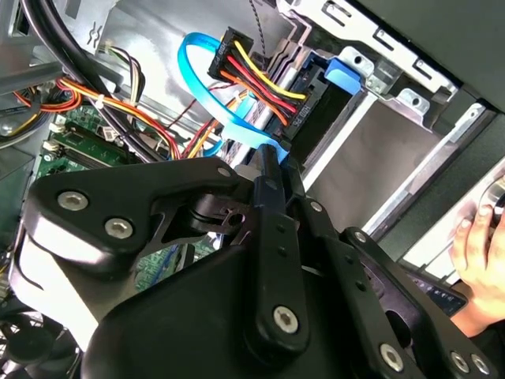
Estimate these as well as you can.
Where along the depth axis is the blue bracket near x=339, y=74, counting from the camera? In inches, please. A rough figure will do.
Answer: Approximately 5 in.
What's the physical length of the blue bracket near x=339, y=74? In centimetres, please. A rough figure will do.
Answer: Approximately 2 cm.
